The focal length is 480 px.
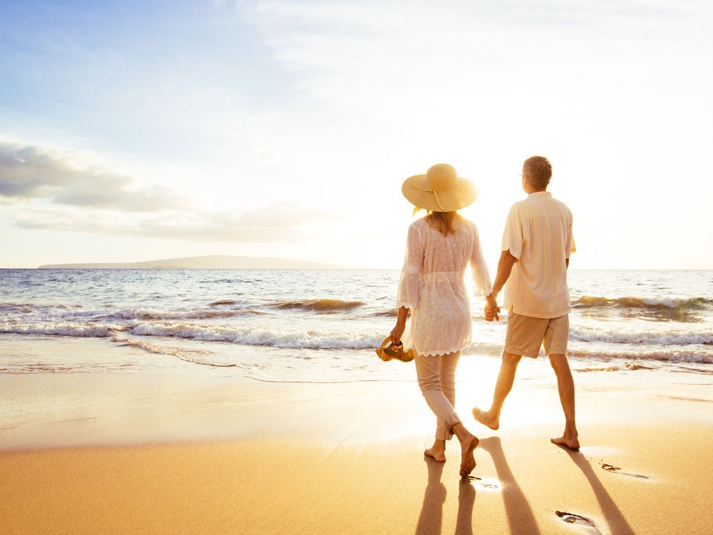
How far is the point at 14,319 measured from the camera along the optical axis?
48.5 feet

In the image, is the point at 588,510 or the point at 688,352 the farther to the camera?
the point at 688,352

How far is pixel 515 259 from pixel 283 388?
343cm

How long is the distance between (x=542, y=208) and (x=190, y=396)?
13.5ft

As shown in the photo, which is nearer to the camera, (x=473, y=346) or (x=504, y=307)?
(x=504, y=307)

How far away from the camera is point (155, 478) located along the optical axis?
313 cm

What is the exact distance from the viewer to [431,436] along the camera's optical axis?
3899 millimetres

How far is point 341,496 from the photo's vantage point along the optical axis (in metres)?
2.86

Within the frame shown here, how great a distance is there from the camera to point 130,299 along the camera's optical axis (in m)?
23.1

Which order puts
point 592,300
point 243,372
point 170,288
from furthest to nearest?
point 170,288, point 592,300, point 243,372

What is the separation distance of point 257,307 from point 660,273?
5732cm

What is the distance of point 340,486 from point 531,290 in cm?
184

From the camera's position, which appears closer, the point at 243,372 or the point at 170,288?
the point at 243,372

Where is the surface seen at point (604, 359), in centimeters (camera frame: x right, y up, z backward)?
(408, -150, -792)

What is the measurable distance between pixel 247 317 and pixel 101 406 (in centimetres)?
1141

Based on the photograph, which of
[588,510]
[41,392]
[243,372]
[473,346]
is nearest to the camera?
[588,510]

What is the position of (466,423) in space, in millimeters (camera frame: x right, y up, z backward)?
(964, -1363, -4230)

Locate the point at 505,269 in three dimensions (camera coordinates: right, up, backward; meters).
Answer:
(1.06, -0.01, -3.44)

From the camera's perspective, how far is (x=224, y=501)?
9.10 feet

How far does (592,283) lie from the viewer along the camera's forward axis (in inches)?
1250

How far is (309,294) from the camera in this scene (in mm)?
24573

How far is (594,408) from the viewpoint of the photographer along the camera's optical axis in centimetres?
468

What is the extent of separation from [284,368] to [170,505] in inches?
179
